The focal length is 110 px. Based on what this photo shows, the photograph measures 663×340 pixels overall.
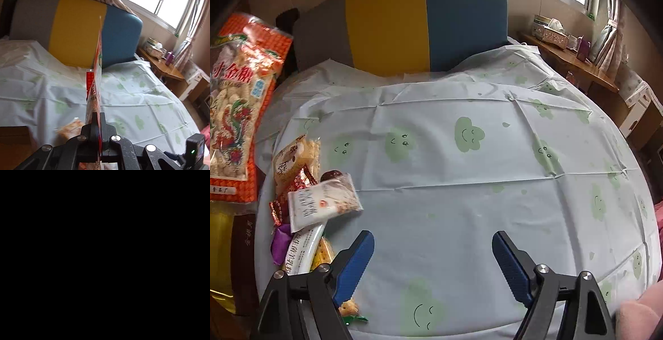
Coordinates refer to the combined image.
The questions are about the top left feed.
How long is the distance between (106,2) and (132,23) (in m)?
0.29

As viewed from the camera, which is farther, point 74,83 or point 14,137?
point 74,83

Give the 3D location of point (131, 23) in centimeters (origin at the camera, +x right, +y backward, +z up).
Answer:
(23.7, -85.7, 52.9)

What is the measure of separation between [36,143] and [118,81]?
651 mm

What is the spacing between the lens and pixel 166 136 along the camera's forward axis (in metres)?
0.42

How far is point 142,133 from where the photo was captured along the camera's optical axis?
395mm

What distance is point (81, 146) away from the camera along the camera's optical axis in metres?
0.07

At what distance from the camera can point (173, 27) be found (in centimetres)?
129.9

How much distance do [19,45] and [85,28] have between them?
49.6 cm

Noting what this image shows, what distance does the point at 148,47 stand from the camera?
3.816 feet

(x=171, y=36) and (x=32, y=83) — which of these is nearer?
(x=32, y=83)

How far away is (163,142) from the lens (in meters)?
0.39

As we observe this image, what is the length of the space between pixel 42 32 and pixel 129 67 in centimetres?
76.3

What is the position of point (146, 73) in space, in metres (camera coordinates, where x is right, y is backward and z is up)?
(0.332, -0.855, 0.091)

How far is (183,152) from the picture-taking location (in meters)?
0.37

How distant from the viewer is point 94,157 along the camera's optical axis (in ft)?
0.21

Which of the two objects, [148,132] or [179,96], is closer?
[148,132]
